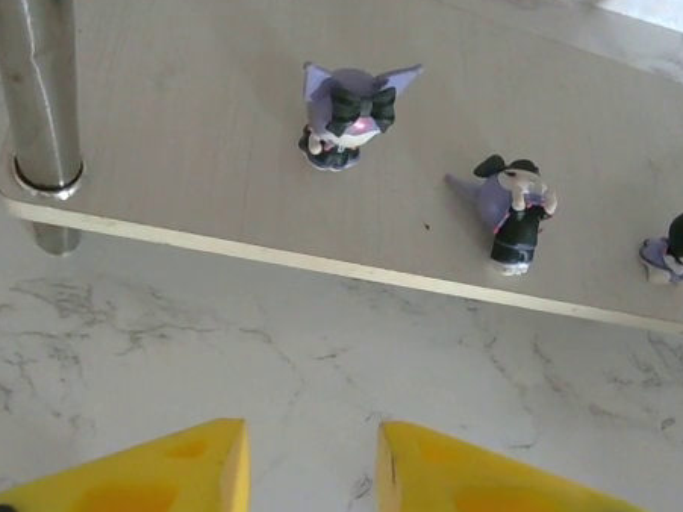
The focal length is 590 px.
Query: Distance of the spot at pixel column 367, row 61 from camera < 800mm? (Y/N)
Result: Y
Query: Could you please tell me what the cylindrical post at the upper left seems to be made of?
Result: It seems to be made of shiny, silver-coloured metal.
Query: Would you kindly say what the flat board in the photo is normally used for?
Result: It looks like a shelf, which is normally used for storing or displaying things.
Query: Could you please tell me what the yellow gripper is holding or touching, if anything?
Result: The gripper doesn't appear to be holding anything, as its jaws are open with nothing between them.
